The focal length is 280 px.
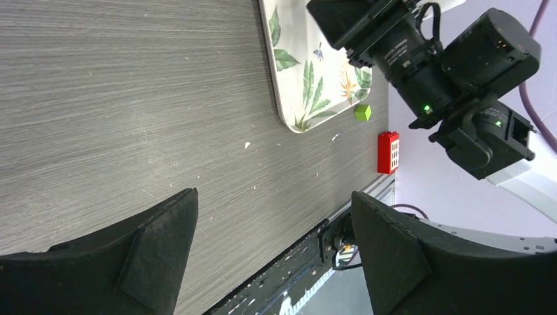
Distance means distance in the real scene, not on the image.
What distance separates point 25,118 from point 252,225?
0.907 ft

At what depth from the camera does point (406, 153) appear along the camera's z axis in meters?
0.79

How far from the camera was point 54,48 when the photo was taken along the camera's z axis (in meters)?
0.22

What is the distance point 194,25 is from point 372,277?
0.973 ft

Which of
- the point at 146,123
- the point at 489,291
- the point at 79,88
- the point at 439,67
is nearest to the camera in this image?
the point at 489,291

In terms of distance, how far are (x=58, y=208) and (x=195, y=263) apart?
15.9 cm

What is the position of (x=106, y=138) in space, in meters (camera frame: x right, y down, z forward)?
(-0.152, -0.018, 0.249)

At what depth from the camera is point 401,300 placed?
89 millimetres

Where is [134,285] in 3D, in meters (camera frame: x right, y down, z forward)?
(-0.043, 0.038, 0.084)

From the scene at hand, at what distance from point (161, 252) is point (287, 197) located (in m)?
0.36

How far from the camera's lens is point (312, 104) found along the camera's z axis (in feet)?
1.56

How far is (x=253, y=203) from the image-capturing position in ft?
1.31

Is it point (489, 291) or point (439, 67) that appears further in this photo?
point (439, 67)

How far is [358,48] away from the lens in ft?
1.08

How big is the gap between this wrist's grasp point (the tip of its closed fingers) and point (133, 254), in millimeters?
79

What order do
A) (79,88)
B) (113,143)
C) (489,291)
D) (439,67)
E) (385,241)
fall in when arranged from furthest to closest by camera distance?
(439,67)
(113,143)
(79,88)
(385,241)
(489,291)

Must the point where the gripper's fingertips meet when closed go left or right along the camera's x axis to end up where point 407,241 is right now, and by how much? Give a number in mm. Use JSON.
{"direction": "right", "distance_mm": 41}

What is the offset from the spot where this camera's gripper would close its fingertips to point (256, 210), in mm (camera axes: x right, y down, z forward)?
(-29, 56, 257)

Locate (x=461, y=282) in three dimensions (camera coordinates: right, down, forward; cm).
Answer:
(3.9, 2.6, 6.0)

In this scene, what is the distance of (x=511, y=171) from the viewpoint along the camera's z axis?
0.994ft

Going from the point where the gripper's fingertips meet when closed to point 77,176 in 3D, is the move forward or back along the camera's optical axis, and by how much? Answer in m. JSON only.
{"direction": "forward", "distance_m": 0.086}

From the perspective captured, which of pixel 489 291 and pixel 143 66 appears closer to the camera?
pixel 489 291

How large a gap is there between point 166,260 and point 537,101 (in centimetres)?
76.7

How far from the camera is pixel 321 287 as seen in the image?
1.872ft

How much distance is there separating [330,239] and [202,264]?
298 mm

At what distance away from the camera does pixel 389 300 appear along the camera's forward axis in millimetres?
98

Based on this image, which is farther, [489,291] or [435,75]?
[435,75]
